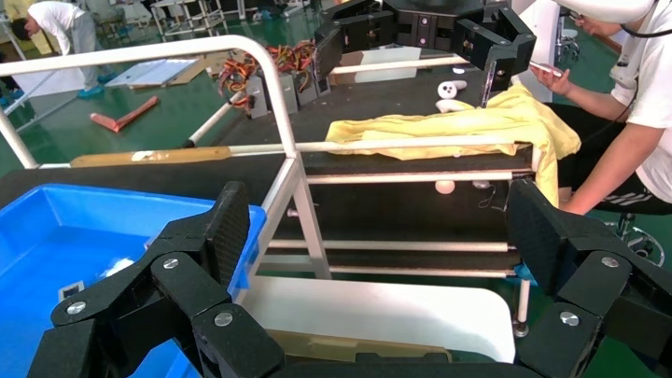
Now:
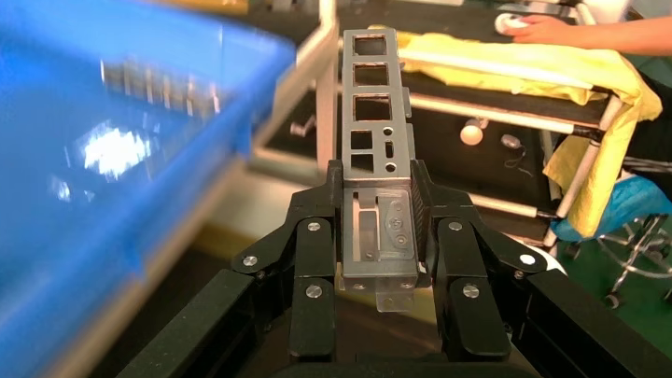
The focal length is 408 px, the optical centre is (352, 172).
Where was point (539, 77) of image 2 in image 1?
[471, 141]
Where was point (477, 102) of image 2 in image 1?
[429, 170]
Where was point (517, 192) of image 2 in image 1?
[492, 229]
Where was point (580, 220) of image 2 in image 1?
hidden
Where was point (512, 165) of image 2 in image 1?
[485, 205]
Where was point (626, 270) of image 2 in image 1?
hidden
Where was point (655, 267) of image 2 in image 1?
hidden
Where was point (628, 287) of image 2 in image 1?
hidden
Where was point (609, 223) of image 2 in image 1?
hidden
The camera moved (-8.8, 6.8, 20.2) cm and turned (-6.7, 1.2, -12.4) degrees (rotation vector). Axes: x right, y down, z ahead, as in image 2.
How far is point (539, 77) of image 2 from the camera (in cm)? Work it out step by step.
Same point in image 1: (471, 141)
Lens distortion: small
Without the rotation = (471, 141) rotated by (6.7, -1.2, 12.4) degrees = (472, 119)
Shift in x = 472 - 539 = -67 px
Pixels from centre = 472 - 352 = 120 px
Depth = (focal length × move right - pixels from centre × move ahead) / shift = (408 × (-8.8) - 120 × 20.2) / (-67) = (-3590.4 - 2424) / (-67) = -6014.4 / (-67) = 89.8 cm
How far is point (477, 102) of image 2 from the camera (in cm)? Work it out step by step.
Same point in image 1: (429, 170)
Lens distortion: small
Without the rotation = (429, 170) rotated by (6.7, -1.2, 12.4) degrees = (424, 138)
Shift in x = 424 - 477 = -53 px
Pixels from centre = 424 - 352 = 72 px
Depth = (focal length × move right - pixels from centre × move ahead) / shift = (408 × (-8.8) - 72 × 20.2) / (-53) = (-3590.4 - 1454.4) / (-53) = -5044.8 / (-53) = 95.2 cm
